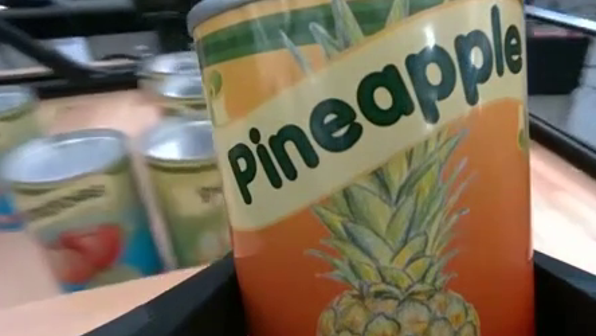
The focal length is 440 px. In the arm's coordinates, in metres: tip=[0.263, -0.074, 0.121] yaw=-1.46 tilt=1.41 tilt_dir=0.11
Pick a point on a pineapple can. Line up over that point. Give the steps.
Pineapple can: pixel (379, 202)
Where the gripper would land: below the picture
Offset right in the picture ≈ -0.006 m
Offset up in the picture ≈ -0.025 m (measured in the arm's xy plane; from this camera angle, the point appears above the landing spot)
Picture right, in the arm's axes = (cos(yaw), sin(yaw)) = (cos(-1.46), sin(-1.46)) = (0.111, -0.994)
Picture up, in the arm's axes = (-sin(yaw), cos(yaw)) = (0.994, 0.111)
Move = offset right * picture right + offset up * picture up = -0.006 * (0.111, -0.994) + (-0.025) * (0.994, 0.111) = (-0.026, 0.003) m
New position = tip + move = (0.263, -0.074) + (-0.026, 0.003) = (0.237, -0.071) m
Distance to move = sqrt((-0.026)^2 + 0.003^2) = 0.026 m
Lined up before moving (within 0.02 m)? 0.026 >= 0.02, so no
